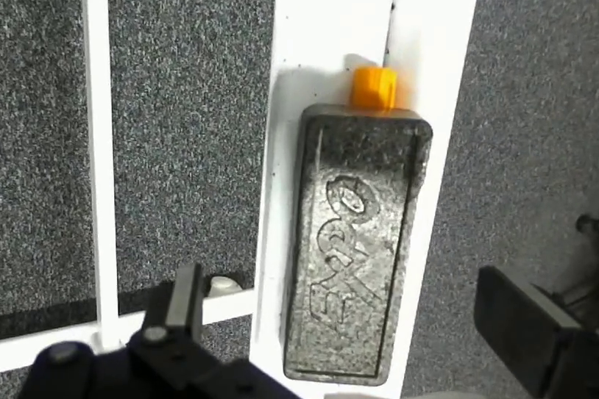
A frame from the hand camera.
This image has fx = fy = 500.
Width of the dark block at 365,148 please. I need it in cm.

4.8 centimetres

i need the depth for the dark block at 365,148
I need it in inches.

7.9 inches

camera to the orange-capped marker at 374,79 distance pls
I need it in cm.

22.5 centimetres

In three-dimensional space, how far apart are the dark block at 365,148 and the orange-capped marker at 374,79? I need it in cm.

4.3 centimetres

